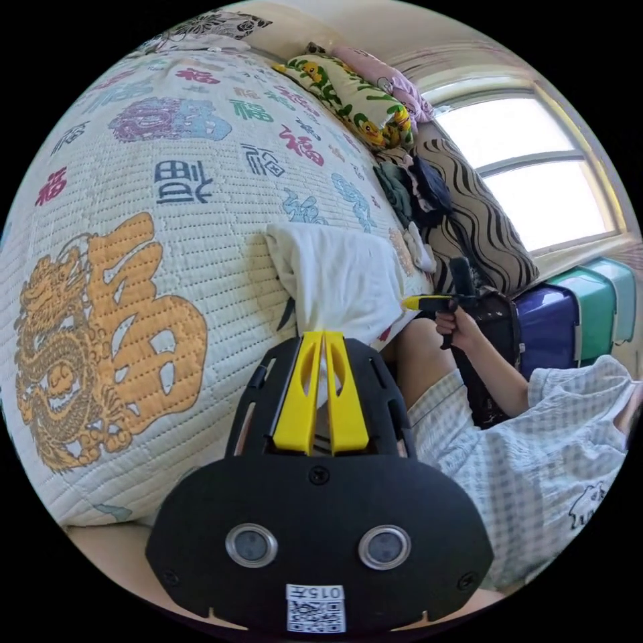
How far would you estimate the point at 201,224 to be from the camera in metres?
0.150

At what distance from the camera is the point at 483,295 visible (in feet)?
2.933

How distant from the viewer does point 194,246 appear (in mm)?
145

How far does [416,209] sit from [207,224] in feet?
3.117

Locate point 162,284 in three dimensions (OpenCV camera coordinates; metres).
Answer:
(-0.136, -0.036, 0.122)

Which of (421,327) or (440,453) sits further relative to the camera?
(421,327)

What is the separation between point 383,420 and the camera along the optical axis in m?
0.066

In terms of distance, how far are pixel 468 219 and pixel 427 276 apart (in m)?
0.489

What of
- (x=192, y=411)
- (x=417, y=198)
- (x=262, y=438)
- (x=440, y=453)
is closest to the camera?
(x=262, y=438)

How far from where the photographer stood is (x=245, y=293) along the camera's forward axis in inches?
7.11

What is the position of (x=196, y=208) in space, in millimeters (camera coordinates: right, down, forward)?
(-133, -125, 146)

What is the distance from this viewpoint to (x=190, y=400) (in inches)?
4.77

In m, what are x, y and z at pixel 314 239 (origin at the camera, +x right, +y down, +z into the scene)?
(-0.011, -0.107, 0.214)

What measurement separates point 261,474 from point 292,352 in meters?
0.065

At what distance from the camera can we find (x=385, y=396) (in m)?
0.076

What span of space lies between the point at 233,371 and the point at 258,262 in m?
0.121

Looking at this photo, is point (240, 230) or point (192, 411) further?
point (240, 230)

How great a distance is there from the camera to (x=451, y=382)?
1.304ft

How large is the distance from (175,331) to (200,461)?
109mm

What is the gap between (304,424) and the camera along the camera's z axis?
0.219ft

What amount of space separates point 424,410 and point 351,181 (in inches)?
24.97

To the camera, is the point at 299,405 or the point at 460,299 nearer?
the point at 299,405

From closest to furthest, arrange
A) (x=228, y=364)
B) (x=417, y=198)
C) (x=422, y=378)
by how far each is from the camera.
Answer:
(x=228, y=364)
(x=422, y=378)
(x=417, y=198)
